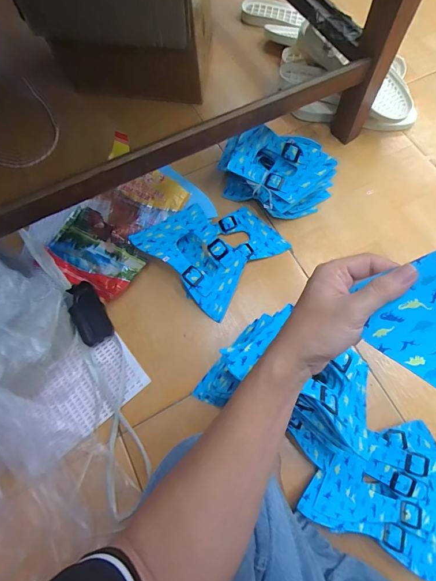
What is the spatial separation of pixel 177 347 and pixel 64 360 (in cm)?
18.5

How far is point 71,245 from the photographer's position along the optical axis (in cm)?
62.6

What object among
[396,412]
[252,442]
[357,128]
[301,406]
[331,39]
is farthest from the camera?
[357,128]

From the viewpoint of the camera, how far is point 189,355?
1.896 feet

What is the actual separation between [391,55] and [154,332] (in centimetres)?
63.1

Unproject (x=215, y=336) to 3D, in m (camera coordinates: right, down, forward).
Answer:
(-0.003, 0.078, 0.580)

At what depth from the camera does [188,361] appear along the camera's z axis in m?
0.576

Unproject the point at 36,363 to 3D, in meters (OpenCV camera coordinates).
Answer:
(-0.265, 0.105, 0.512)

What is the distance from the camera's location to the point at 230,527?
267 mm

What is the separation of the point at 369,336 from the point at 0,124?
2.850ft

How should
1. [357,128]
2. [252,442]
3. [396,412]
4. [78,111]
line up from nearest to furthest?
[252,442] → [396,412] → [357,128] → [78,111]

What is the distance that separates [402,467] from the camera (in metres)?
0.478

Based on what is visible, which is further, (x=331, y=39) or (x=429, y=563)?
(x=331, y=39)

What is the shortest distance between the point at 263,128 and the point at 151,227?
0.284 m

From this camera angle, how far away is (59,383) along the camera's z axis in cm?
56.4

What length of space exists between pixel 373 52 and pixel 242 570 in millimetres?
723

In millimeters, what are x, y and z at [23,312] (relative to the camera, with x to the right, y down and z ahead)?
(-294, 32, 527)

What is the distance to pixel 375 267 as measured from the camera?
265 millimetres

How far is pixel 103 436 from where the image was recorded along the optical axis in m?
0.531

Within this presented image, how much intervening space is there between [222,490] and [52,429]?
327mm

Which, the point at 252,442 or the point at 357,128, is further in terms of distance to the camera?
the point at 357,128

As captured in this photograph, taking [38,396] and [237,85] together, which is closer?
[38,396]

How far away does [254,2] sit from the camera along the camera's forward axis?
840mm
